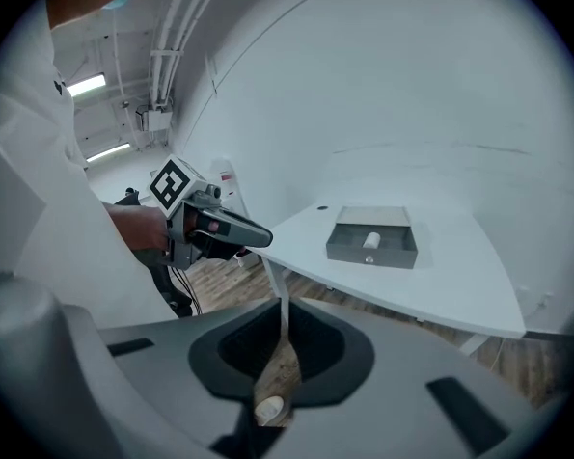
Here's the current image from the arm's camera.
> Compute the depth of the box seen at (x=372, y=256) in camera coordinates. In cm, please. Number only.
34.2
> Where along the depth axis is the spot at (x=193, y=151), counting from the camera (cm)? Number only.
222.2
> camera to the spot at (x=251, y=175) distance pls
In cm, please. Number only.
135.8
